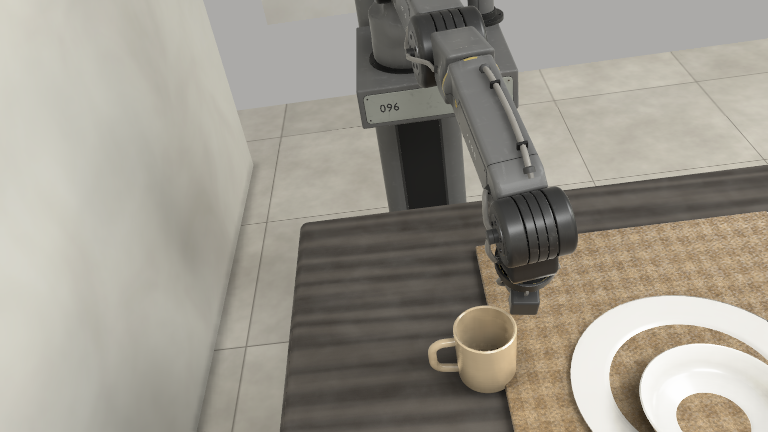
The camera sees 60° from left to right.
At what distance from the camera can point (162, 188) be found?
1779 mm

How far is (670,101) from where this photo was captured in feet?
9.08

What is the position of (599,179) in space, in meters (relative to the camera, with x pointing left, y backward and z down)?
(-0.778, -2.425, -0.132)

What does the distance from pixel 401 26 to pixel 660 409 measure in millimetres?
744

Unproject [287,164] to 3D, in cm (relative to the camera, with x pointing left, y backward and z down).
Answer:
(39.9, -278.0, -21.3)

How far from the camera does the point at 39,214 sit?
3.909 feet

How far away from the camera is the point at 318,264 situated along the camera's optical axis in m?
1.11

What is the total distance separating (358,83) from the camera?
3.991 feet

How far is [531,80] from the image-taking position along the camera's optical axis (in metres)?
3.06

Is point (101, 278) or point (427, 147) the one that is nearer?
point (101, 278)

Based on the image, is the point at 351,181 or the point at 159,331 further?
the point at 351,181

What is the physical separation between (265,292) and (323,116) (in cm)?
111.6

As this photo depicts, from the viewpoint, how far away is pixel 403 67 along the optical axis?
1.23 m

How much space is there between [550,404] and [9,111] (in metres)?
0.99

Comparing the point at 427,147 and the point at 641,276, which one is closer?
the point at 641,276

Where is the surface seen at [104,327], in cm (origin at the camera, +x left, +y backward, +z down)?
(57.2, -137.4, 22.8)

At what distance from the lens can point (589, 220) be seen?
111.1cm

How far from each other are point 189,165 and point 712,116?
1991mm

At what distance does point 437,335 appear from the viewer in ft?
3.15

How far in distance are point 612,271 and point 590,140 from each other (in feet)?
5.69

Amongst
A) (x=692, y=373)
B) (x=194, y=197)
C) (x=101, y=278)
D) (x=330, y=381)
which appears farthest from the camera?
(x=194, y=197)

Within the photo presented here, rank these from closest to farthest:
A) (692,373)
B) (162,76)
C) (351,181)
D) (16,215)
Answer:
(692,373) < (16,215) < (162,76) < (351,181)

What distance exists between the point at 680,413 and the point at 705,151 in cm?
192.3
